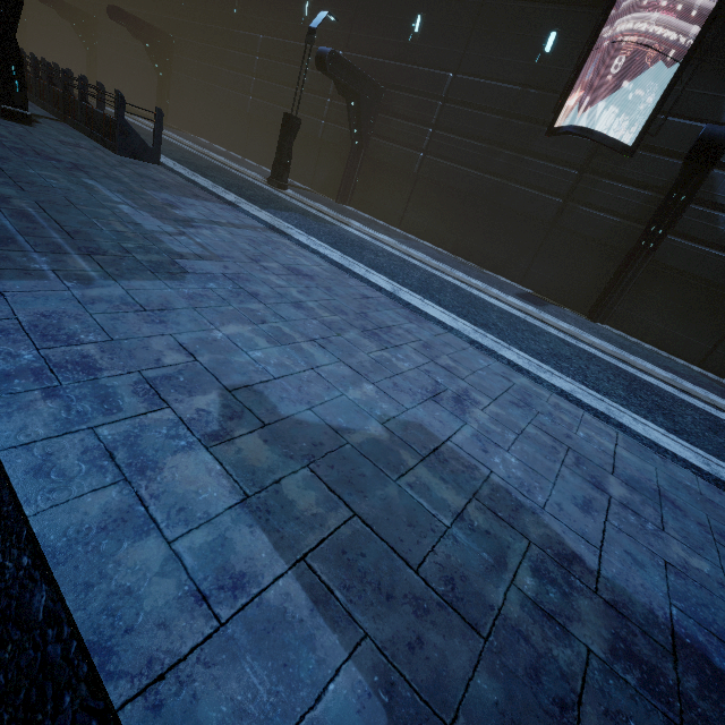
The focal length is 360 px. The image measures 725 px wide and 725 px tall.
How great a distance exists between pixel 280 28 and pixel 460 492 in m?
24.6

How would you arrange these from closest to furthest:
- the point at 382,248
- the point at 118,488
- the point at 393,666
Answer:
the point at 393,666, the point at 118,488, the point at 382,248

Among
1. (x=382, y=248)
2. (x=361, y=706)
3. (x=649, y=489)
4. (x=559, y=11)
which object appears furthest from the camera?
(x=559, y=11)

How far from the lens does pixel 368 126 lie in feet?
52.1

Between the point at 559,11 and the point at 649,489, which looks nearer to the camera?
the point at 649,489

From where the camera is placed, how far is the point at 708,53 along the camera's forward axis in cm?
1001

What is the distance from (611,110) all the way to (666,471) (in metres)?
12.5

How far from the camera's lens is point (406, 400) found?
10.9 feet

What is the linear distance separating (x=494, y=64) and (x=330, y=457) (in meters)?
16.5

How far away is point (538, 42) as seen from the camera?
1224 centimetres

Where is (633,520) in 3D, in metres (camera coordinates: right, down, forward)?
(2.18, 1.27, 2.91)

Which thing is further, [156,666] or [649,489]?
[649,489]

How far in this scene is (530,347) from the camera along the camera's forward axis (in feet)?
21.2

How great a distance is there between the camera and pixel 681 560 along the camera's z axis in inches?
105

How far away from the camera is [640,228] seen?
11344 mm

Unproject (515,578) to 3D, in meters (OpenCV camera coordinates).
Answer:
(0.86, 1.21, 2.03)

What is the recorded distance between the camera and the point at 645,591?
2277mm

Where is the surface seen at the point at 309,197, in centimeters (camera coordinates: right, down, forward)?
(-221, -692, 1521)

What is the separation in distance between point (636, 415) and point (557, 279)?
931cm

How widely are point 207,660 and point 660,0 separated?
16950 millimetres

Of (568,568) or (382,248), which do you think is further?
(382,248)

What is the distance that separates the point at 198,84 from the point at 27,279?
89.1ft

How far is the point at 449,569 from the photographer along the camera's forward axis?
1935mm
